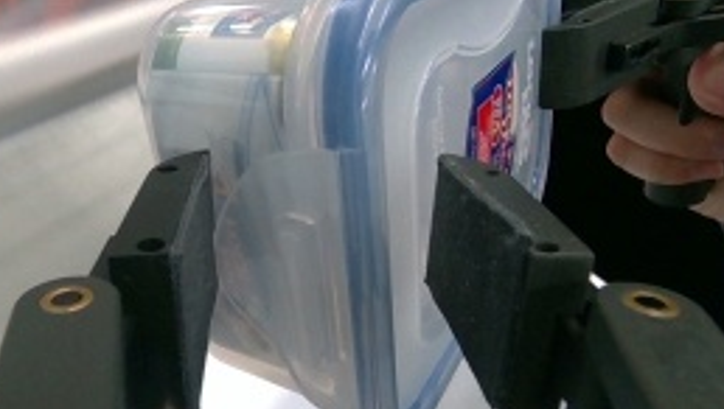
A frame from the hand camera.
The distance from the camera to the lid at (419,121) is 116 millimetres.
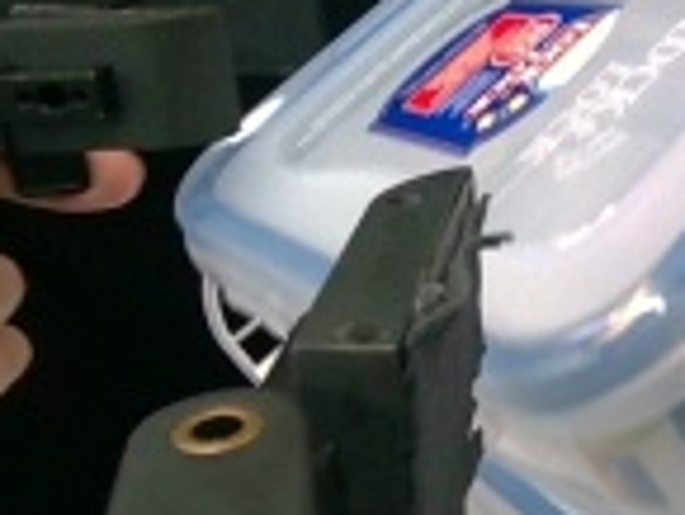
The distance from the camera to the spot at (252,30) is 233 millimetres.
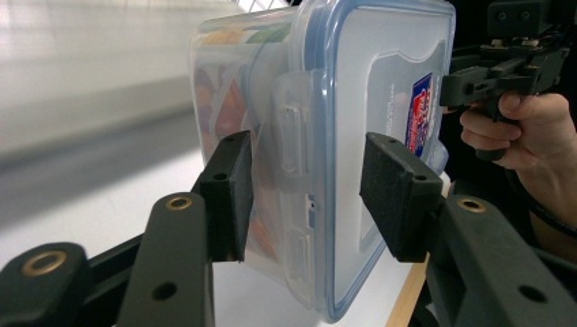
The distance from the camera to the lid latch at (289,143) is 108 millimetres.
